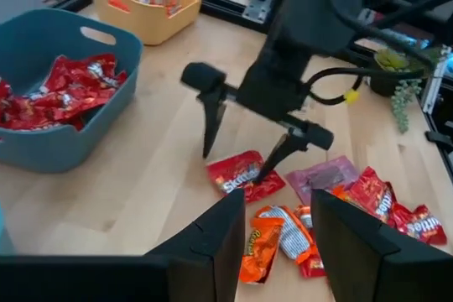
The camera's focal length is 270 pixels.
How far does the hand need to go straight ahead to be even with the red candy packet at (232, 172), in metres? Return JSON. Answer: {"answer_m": 0.220}
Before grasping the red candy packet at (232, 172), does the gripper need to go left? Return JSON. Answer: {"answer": true}
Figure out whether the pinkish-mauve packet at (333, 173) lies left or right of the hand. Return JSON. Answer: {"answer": "right"}
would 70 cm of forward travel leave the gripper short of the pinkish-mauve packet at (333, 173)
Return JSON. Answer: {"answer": false}
